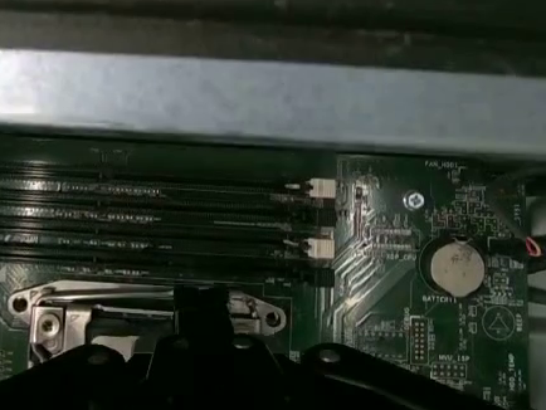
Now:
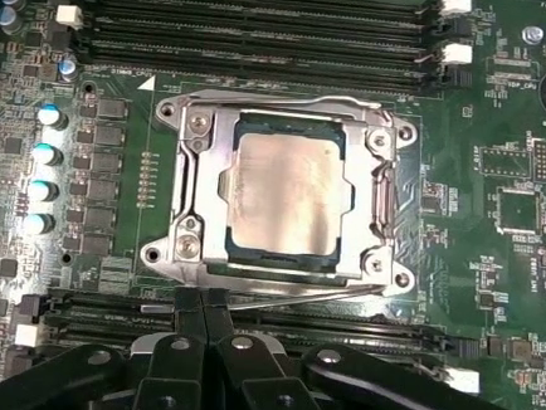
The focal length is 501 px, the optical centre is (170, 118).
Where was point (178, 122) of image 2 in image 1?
[29, 320]
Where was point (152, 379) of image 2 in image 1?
on the gripper
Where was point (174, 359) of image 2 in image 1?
on the gripper
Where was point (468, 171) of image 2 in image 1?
hidden
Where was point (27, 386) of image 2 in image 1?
on the gripper
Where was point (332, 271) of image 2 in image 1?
out of view
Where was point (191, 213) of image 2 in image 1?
out of view
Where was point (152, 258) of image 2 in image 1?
out of view
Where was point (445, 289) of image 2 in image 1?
out of view
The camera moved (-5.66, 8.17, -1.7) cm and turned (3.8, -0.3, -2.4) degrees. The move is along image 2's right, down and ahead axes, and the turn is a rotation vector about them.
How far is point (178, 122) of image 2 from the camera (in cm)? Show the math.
In image 1: (29, 320)
Lens distortion: small
Without the rotation = (29, 320) rotated by (-3.8, 0.3, 2.4) degrees = (18, 353)
Shift in y = 353 − 122 = 231 px
Pixels from centre = 353 − 118 = 235 px
Depth = (focal length × move down − pixels from centre × move ahead) ÷ shift = (501 × 8.17 − 235 × (-1.7)) ÷ 231 = (4093.17 − (-399.5)) ÷ 231 = 4492.67 ÷ 231 = 19.4 cm
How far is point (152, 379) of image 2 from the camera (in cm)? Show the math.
In image 1: it moves with the camera, so can't triangulate
Depth by eye ≈ 9.4 cm
